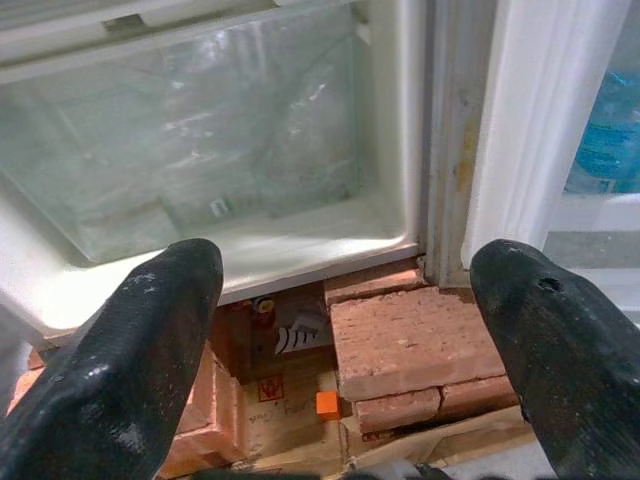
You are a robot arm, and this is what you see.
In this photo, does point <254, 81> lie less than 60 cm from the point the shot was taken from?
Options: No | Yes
Yes
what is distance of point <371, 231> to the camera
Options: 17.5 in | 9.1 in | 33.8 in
17.5 in
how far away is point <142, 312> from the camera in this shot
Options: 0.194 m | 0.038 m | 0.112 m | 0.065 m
0.065 m
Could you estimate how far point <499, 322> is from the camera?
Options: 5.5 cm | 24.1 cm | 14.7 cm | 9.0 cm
9.0 cm
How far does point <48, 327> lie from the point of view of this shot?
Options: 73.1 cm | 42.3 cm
42.3 cm
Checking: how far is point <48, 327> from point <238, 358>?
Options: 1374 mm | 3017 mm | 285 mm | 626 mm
285 mm
